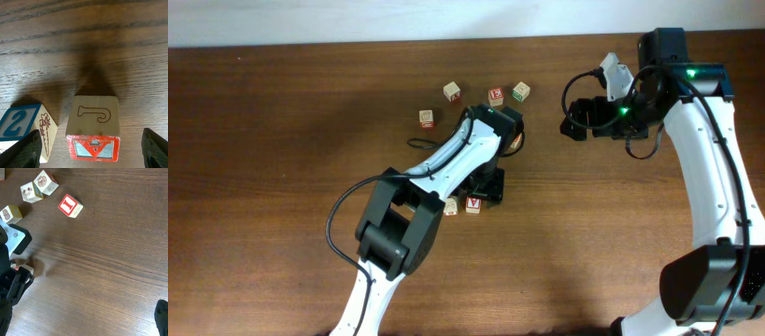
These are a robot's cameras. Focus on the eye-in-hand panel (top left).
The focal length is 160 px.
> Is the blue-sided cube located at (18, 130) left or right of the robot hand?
left
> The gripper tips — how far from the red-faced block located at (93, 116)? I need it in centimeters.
1.5 cm
